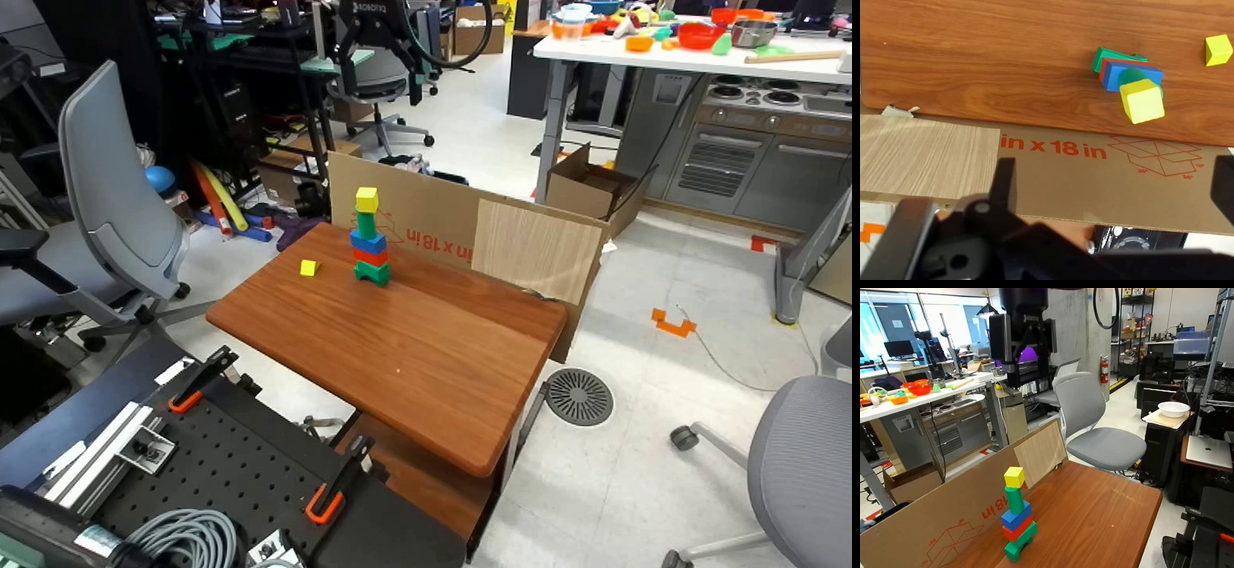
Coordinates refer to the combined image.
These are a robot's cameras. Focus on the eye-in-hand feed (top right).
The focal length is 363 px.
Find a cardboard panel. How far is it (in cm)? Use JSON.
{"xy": [1095, 193], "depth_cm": 48.0}
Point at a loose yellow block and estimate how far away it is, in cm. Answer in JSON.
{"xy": [1218, 51], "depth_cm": 50.1}
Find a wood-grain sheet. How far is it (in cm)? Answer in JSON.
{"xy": [922, 156], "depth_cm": 48.1}
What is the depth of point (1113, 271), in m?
0.078
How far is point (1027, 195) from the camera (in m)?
0.456
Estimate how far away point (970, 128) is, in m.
0.543
